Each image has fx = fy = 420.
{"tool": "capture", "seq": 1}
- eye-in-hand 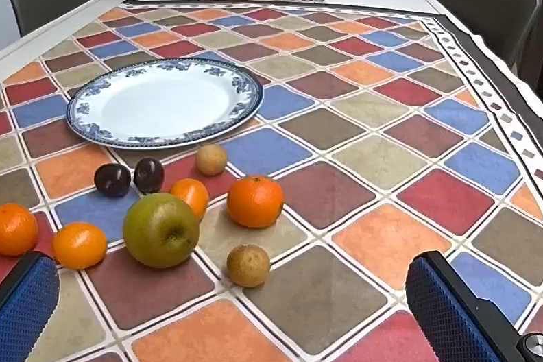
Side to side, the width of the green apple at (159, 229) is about 48 mm.
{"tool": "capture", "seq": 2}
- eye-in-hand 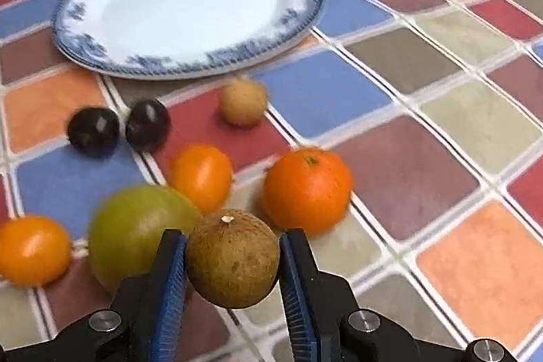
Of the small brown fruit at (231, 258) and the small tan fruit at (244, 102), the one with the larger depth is the small tan fruit.
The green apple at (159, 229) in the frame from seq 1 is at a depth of 247 mm.
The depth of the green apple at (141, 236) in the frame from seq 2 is 143 mm.
